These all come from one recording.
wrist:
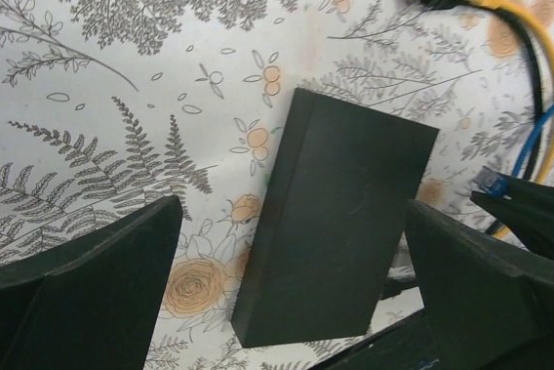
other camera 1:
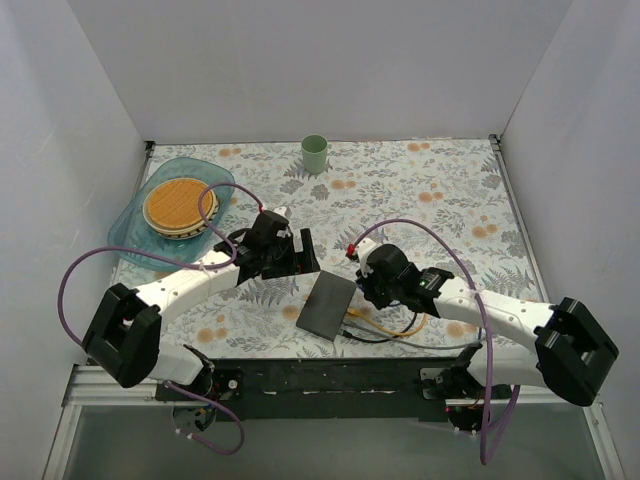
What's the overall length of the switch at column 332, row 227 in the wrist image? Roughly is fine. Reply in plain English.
I'd say 155 mm.
